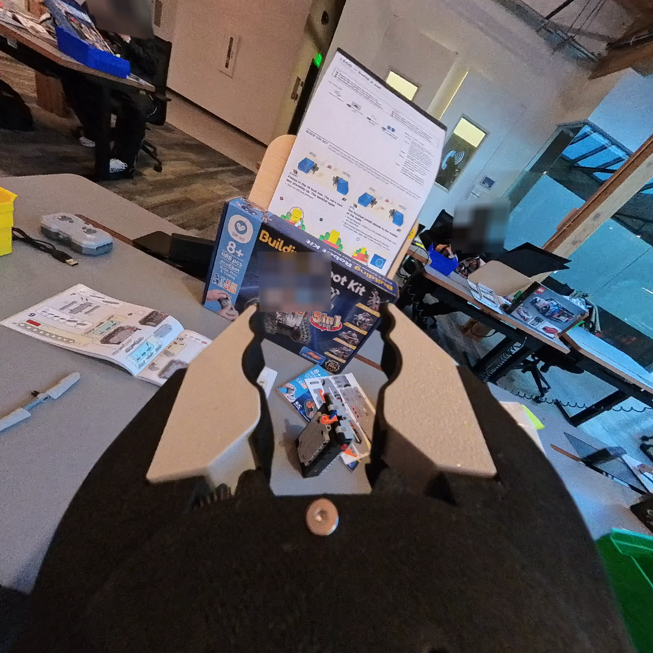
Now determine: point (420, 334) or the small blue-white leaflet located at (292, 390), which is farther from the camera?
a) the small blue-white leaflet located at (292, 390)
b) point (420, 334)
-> a
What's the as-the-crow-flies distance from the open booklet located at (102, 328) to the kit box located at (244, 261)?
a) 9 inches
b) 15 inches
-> a
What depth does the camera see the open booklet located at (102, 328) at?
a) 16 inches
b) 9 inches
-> a
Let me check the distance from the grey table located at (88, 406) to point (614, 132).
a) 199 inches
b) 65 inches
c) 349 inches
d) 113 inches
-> a
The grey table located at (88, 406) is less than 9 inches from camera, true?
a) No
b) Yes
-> a
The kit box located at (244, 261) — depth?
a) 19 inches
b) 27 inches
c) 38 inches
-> a
